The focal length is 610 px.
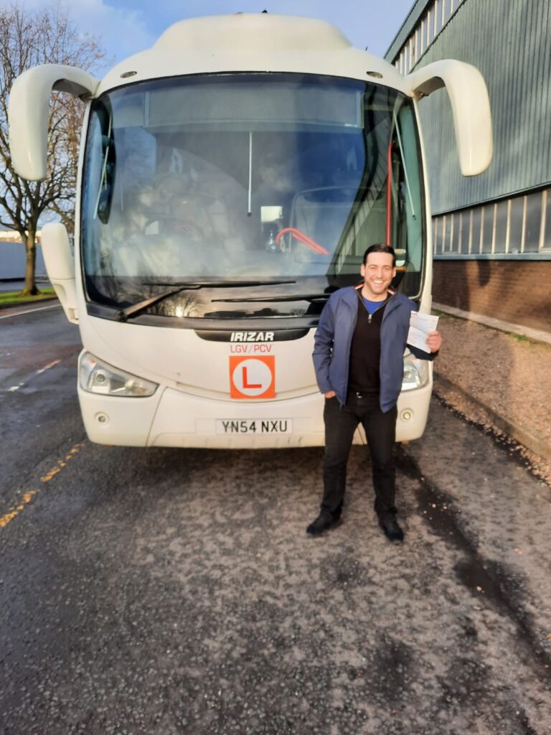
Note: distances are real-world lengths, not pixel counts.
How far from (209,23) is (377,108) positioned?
1.40 metres

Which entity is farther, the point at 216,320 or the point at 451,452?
the point at 451,452

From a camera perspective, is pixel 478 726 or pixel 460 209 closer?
pixel 478 726

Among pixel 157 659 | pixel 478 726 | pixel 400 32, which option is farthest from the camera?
pixel 400 32

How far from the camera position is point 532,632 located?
9.07 feet

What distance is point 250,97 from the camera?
161 inches

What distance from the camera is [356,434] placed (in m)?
4.03

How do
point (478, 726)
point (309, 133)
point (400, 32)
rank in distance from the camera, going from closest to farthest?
point (478, 726), point (309, 133), point (400, 32)

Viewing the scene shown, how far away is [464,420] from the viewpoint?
251 inches

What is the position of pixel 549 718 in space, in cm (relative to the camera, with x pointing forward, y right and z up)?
(225, 102, -131)

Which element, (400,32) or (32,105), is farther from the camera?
(400,32)

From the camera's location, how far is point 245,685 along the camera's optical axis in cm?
247

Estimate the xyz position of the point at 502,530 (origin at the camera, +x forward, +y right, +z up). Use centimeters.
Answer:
(379, 142, -102)

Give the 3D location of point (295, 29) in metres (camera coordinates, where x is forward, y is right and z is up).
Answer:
(4.38, 0.15, 2.44)

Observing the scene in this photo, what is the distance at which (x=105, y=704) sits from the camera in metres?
2.37

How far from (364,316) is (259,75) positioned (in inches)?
76.3

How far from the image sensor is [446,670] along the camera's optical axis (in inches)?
100

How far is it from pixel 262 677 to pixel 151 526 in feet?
5.30

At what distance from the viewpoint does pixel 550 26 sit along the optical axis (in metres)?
11.4

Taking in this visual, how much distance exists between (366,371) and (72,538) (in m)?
2.07

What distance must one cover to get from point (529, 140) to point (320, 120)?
387 inches

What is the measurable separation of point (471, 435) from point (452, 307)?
38.0 feet

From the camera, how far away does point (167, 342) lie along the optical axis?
3857 mm
